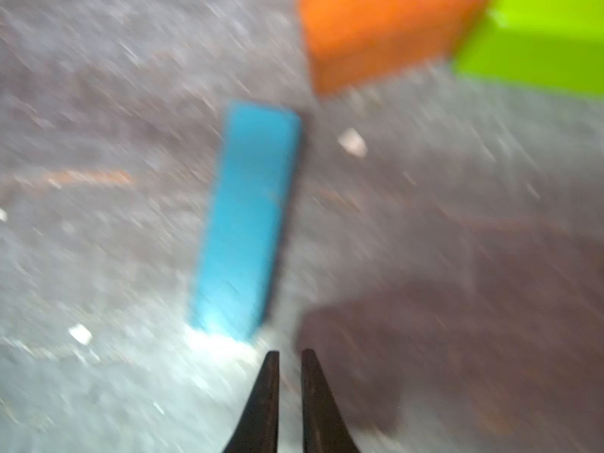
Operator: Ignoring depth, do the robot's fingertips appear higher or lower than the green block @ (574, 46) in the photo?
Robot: The robot's fingertips are lower in the photo.
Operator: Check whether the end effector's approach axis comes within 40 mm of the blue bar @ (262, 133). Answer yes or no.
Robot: No.
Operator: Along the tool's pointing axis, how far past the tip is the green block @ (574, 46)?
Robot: The forward offset of the green block @ (574, 46) from the gripper's fingertips along the gripper's axis is 36 mm.
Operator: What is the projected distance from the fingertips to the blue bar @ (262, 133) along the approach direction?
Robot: Looking down the gripper's axis, the fingertips are behind the blue bar @ (262, 133) by 46 mm.
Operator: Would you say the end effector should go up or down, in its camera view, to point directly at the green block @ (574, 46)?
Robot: In the wrist camera frame, the gripper points at the green block @ (574, 46) by going up.
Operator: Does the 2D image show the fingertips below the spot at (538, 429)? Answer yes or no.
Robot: No.
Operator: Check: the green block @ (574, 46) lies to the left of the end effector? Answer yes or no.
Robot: No.
